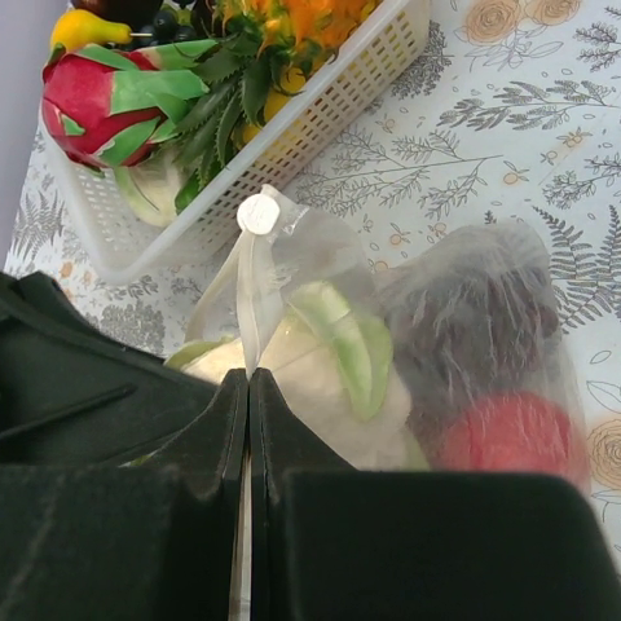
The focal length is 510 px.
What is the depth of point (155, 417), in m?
0.18
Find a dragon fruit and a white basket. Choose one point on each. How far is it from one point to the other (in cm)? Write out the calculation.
Dragon fruit: at (113, 102), depth: about 36.0 cm
White basket: at (123, 246), depth: about 45.1 cm
Difference in the image plane: about 9.2 cm
Depth difference = 45.1 - 36.0 = 9.1 cm
Straight-line distance = sqrt(difference in the image plane^2 + depth difference^2) = sqrt(9.2^2 + 9.1^2) = 12.9 cm
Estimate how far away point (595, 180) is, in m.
0.32
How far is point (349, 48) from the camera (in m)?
0.31
